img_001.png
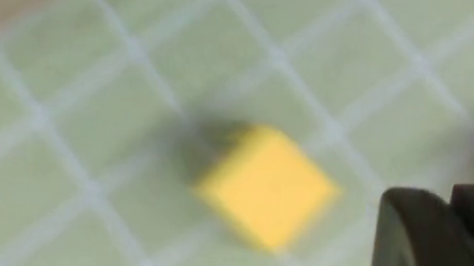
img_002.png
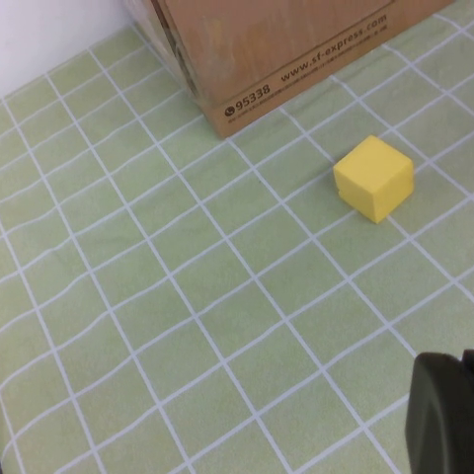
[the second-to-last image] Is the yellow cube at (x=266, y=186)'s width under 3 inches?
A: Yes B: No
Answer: A: Yes
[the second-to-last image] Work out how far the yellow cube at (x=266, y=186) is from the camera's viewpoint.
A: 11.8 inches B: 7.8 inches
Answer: A: 11.8 inches
